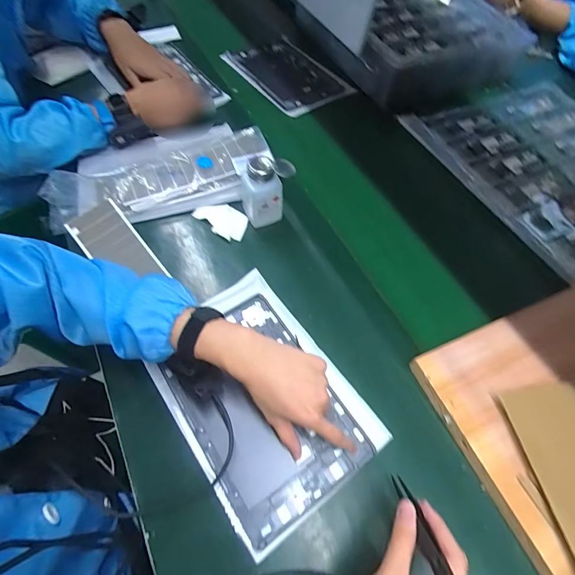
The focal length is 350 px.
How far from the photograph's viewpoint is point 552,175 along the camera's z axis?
26.83 inches

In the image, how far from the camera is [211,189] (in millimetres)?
594

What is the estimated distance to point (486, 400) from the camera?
0.423 meters

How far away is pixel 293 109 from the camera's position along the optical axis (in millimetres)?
763

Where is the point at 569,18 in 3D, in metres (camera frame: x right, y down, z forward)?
(0.811, -0.774, 0.998)

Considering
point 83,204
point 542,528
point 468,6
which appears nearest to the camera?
point 542,528

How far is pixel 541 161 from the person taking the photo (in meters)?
0.704

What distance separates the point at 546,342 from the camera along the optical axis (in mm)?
467

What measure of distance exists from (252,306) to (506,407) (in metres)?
0.345

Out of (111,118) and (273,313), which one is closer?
(273,313)

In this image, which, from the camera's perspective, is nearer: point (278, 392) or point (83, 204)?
point (278, 392)

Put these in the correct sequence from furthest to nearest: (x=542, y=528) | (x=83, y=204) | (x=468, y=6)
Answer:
(x=468, y=6), (x=83, y=204), (x=542, y=528)

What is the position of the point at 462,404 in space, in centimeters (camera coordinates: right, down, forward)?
(21.2, 14.1, 42.0)

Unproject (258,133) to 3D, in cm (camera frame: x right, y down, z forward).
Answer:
(-5.3, -28.7, 64.5)

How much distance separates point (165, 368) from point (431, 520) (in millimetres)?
335

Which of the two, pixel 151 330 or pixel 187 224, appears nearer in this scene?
pixel 151 330

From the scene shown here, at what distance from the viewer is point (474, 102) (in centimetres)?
82.6

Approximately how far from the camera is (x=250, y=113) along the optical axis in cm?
78.9

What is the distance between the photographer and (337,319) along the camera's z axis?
586 mm

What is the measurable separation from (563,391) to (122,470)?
59.9 cm

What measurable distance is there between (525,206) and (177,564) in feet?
2.467

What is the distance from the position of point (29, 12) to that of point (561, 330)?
117.3 cm

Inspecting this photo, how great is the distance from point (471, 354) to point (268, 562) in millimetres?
338
